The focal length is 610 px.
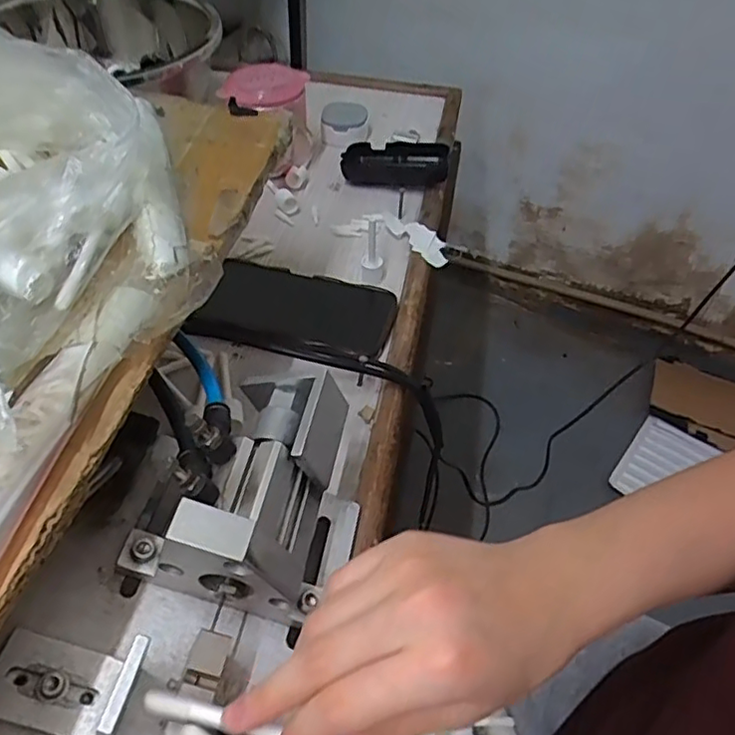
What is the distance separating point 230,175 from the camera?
39.6cm

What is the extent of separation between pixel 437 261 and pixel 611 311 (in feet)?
3.706

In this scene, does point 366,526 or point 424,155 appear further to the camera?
point 424,155

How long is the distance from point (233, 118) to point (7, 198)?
7.21 inches

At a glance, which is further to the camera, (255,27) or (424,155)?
(255,27)

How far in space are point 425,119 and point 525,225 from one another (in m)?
0.817

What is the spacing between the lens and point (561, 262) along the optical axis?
1562mm

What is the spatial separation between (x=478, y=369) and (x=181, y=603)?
1.243 meters

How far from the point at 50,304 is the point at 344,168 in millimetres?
409

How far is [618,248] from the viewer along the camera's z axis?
4.655ft

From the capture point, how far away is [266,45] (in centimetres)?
146.4

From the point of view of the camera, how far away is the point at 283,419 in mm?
353

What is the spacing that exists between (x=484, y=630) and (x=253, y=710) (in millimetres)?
95

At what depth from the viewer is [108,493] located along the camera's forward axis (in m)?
0.320

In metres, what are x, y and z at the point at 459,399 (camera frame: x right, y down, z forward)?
(0.216, 0.076, 1.436)

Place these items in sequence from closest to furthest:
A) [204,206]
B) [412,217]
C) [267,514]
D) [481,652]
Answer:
[481,652], [267,514], [204,206], [412,217]

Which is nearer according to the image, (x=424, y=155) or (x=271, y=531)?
(x=271, y=531)

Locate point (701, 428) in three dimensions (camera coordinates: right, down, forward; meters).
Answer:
(0.743, 0.136, 1.362)

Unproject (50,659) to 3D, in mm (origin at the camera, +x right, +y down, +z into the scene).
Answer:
(-145, 134, 281)

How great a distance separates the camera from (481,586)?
24.5cm

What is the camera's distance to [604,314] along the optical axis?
1.568 metres

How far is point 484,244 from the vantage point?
161.4cm

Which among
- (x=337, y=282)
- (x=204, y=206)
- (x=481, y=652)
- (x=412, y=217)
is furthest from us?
(x=412, y=217)
